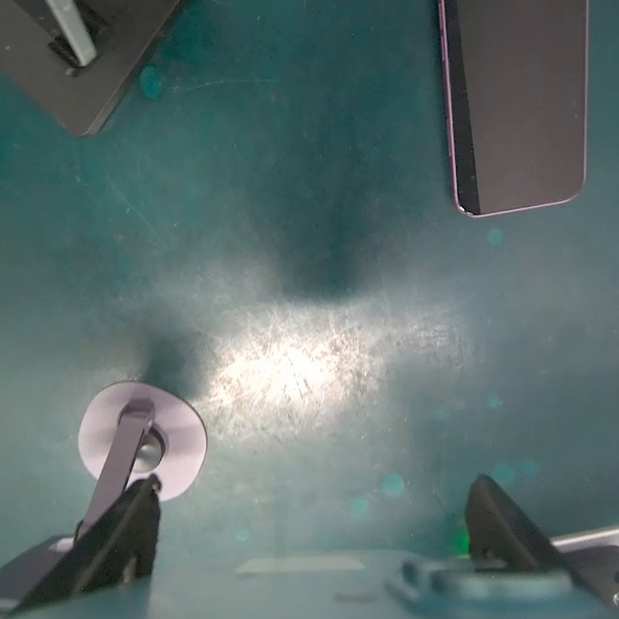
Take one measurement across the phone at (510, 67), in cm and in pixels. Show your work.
Physical size ≈ 7.4 cm
Endpoints: (443, 67), (586, 67)
Size in pixels = 586 - 443 = 143 px
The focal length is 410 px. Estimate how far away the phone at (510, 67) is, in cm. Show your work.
Distance from the camera = focal length * physical size / size in pixels = 410 * 7.4 / 143 = 21.2 cm
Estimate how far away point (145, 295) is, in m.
0.249
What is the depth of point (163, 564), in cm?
29.9
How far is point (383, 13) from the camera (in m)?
0.212
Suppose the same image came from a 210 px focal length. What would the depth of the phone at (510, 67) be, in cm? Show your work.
Distance from the camera = focal length * physical size / size in pixels = 210 * 7.4 / 143 = 10.9 cm
